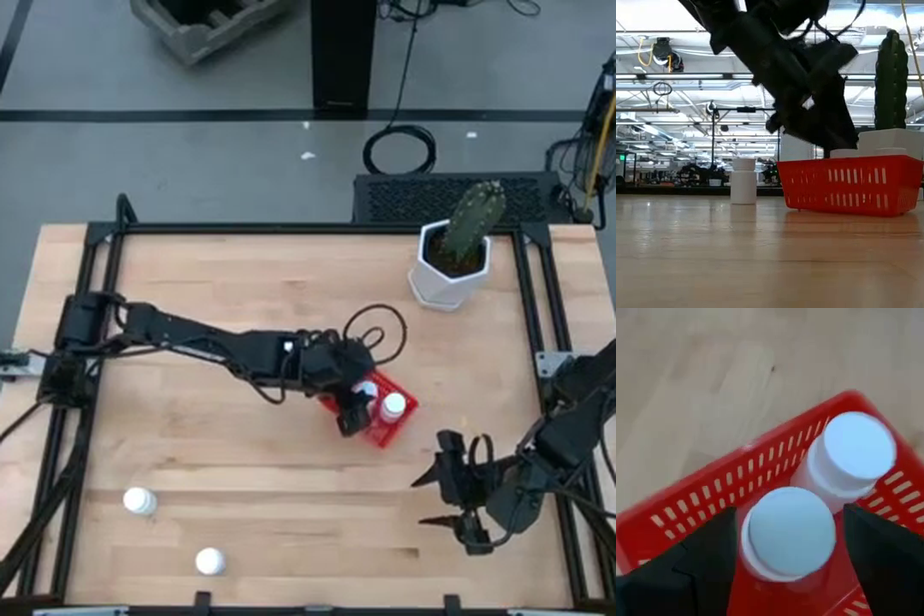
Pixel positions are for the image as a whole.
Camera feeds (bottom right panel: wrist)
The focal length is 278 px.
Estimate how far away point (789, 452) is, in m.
0.17
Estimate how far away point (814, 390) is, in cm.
23.1
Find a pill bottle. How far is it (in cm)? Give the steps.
Pixel: (788, 532)
Edges: (759, 500), (823, 563)
Size in pixels = √((823 − 759)² + (563 − 500)²) = 90 px
True size ≈ 3.5 cm
Depth = focal length × true size ÷ size in pixels = 278 × 3.5 ÷ 90 = 10.8 cm
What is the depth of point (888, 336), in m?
0.27
